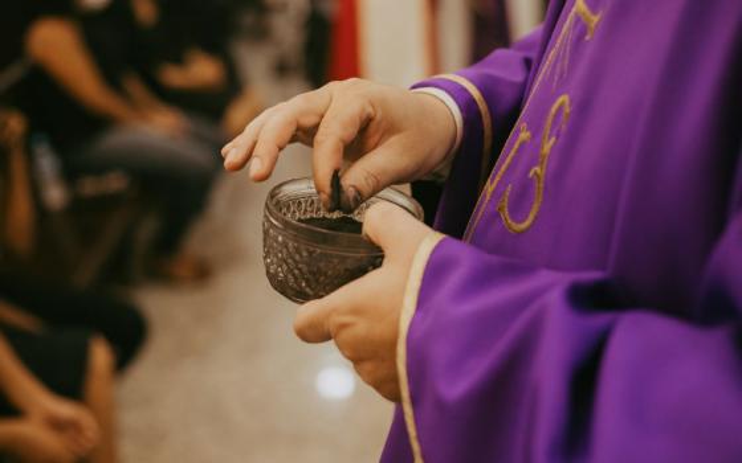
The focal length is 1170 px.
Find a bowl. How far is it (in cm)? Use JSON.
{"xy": [316, 245], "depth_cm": 80.5}
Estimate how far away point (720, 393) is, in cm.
65.8
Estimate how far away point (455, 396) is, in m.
0.725
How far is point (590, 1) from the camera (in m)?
0.812
